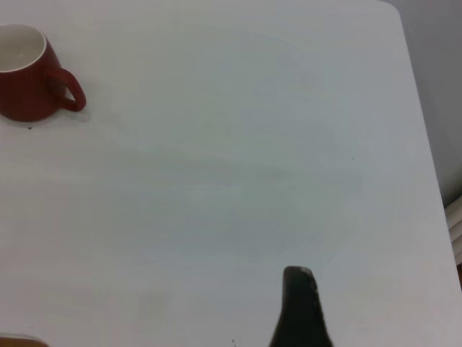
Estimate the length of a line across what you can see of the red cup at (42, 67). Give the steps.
Physical size ≈ 10.5 cm
Edge pixels: (42, 33), (42, 119)
Apparent size = 119 - 33 = 86 px
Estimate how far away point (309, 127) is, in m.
0.587
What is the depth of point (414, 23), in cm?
73.3
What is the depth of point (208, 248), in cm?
49.3
